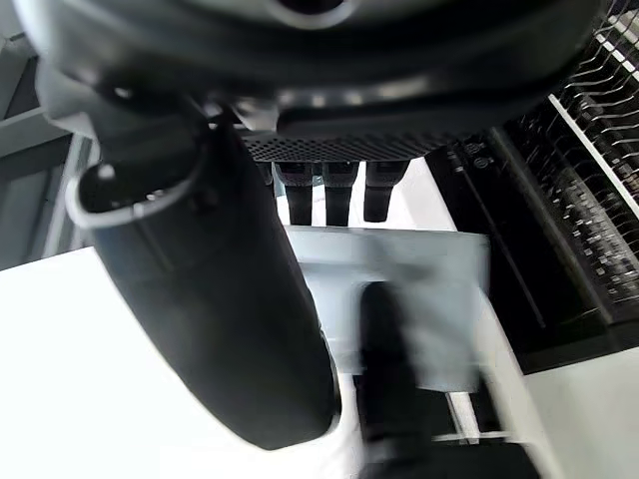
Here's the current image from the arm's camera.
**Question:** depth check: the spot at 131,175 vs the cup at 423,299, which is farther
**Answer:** The cup at 423,299.

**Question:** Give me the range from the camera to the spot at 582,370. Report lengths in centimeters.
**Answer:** About 25.7 centimeters.

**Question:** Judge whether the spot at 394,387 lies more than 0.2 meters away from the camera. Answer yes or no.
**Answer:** No.

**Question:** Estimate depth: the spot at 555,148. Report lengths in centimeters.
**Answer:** About 37.1 centimeters.

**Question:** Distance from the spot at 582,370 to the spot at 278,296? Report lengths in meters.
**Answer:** About 0.319 meters.

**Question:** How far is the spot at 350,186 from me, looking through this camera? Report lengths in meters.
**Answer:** About 0.131 meters.

